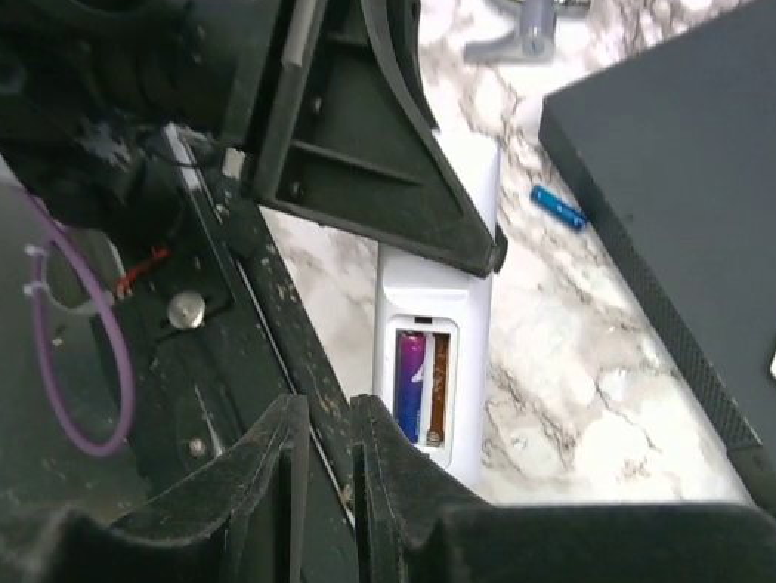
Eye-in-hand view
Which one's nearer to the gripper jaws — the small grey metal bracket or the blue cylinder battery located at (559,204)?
The blue cylinder battery

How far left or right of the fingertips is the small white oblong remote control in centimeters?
Right by 4.6 cm

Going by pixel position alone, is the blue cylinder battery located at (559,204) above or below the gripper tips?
Above

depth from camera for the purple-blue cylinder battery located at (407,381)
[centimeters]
22.4 cm

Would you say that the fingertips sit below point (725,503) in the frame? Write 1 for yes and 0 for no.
0

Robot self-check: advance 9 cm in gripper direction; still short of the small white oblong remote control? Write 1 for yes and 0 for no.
0

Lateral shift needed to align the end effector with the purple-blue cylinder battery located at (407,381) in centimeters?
Right by 2.7 cm

